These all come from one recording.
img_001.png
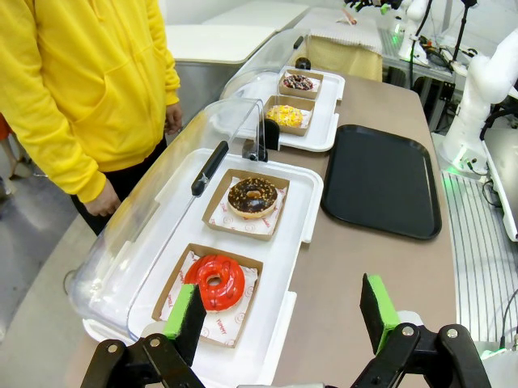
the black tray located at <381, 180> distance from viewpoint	25 inches
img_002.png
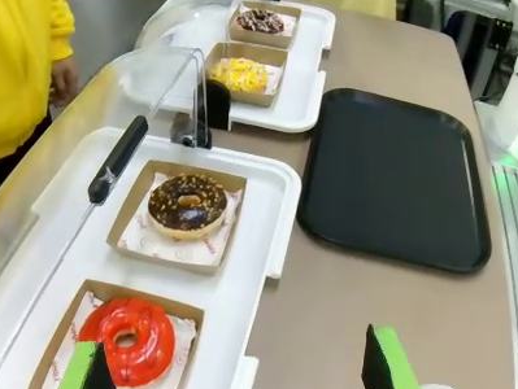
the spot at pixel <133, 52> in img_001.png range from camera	19 inches
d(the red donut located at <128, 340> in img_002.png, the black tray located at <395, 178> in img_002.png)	17 inches
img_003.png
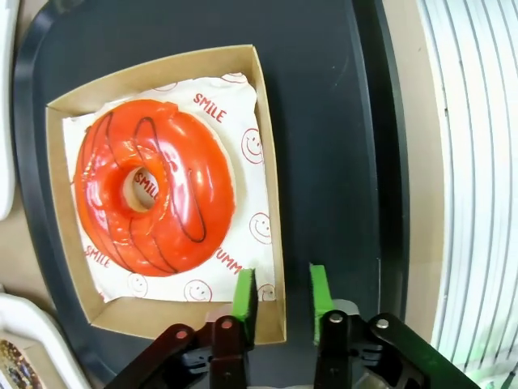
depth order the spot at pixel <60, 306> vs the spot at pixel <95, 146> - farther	The spot at pixel <60, 306>
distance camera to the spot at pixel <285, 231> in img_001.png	21 inches
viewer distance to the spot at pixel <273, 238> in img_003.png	6 inches
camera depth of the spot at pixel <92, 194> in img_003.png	5 inches
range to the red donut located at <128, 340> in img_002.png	17 inches
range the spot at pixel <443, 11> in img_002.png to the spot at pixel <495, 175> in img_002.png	52 inches
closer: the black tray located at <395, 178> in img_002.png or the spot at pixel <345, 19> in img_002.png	The black tray located at <395, 178> in img_002.png
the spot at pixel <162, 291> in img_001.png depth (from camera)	16 inches
